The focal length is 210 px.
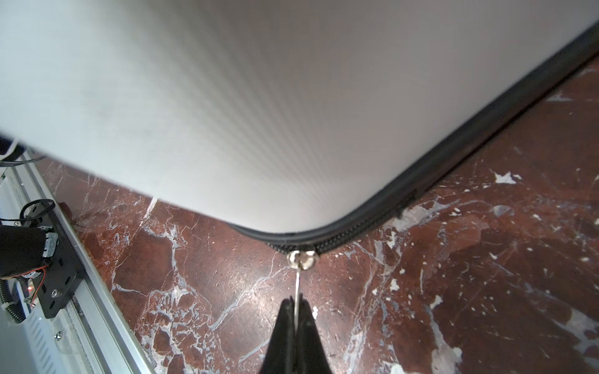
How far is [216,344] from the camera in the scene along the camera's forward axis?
203mm

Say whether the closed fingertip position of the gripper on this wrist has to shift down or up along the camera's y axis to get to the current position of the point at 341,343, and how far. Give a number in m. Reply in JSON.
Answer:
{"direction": "down", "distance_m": 0.065}

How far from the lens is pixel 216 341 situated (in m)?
0.204

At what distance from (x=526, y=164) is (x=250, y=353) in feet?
0.868

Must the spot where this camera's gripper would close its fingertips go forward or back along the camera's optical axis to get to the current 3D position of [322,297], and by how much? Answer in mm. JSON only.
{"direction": "forward", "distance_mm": 87}

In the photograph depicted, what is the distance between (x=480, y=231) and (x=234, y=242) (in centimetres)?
21.3

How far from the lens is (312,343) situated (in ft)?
0.220

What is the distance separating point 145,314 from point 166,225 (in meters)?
0.095

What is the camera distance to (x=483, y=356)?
0.138 m

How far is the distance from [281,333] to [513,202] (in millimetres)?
188

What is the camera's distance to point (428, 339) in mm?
150

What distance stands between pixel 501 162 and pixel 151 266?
1.184 feet

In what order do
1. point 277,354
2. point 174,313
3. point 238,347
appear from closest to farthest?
point 277,354, point 238,347, point 174,313

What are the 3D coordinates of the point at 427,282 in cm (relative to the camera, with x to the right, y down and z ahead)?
(10.3, 6.6, 15.9)

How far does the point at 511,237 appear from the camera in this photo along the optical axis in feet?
0.488

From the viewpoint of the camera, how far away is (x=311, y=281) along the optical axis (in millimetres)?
187

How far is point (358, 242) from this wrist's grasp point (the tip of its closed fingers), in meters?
0.106

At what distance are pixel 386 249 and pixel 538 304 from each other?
0.092 metres

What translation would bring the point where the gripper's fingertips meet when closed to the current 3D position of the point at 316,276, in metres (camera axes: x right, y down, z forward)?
(0.023, 0.022, 0.092)

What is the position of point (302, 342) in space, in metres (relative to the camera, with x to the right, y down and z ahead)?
(0.004, 0.046, 0.068)

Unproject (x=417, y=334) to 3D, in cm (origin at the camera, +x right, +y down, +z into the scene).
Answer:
(9.2, 9.9, 15.3)

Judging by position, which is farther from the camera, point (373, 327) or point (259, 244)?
point (259, 244)

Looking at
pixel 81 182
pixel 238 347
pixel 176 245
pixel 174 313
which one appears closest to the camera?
pixel 238 347

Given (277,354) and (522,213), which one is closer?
(277,354)

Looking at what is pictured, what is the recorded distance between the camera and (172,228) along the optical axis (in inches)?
10.25

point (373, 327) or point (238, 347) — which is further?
point (238, 347)

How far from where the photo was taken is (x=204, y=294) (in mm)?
222
